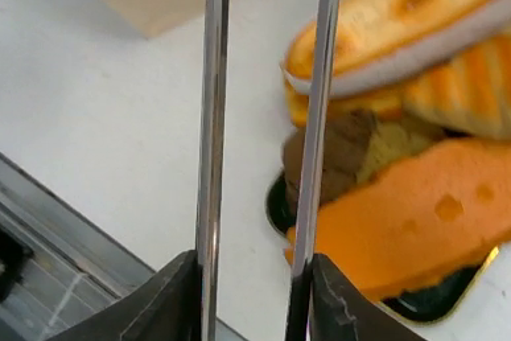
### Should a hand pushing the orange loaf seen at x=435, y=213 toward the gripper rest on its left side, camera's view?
no

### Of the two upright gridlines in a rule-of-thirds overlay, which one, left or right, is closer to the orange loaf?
right

